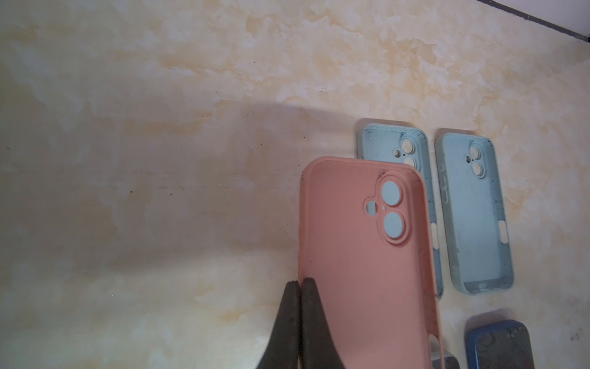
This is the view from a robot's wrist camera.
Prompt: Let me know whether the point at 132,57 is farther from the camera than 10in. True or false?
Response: False

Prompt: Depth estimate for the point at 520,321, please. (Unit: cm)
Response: Approximately 20.0cm

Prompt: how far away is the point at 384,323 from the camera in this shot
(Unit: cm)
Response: Approximately 10.5cm

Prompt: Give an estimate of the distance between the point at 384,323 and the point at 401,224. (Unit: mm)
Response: Approximately 49mm

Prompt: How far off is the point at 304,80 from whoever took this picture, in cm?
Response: Approximately 18.9cm

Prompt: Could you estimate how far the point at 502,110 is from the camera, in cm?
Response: Approximately 26.7cm

